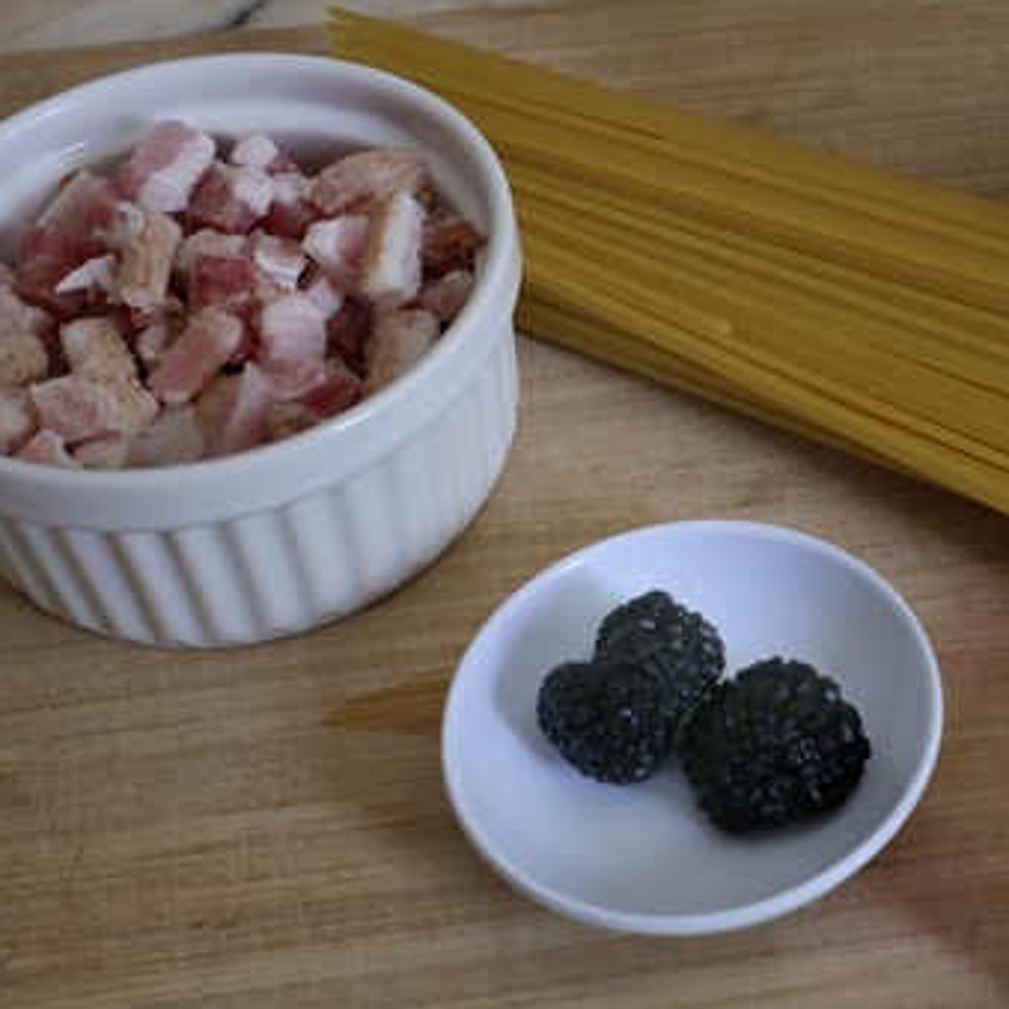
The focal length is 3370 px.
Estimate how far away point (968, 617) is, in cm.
48.4
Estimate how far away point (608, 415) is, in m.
0.517
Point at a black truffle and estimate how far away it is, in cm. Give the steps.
Pixel: (772, 748)
Endpoints: (686, 781), (858, 715)
Size in the image = √((858 − 686)² + (781 − 715)²) = 184 px
Real size ≈ 2.4 cm
Distance from the camera = focal length × real size ÷ size in the image = 3370 × 2.4 ÷ 184 = 44.0 cm
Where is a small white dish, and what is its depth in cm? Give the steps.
Pixel: (659, 814)
Endpoints: (462, 814), (921, 641)
Size in the image = √((921 − 462)² + (814 − 641)²) = 491 px
Real size ≈ 6.6 cm
Distance from the camera = focal length × real size ÷ size in the image = 3370 × 6.6 ÷ 491 = 45.3 cm
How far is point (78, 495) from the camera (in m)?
0.448
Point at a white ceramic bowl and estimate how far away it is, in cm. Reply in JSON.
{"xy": [242, 501], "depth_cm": 45.3}
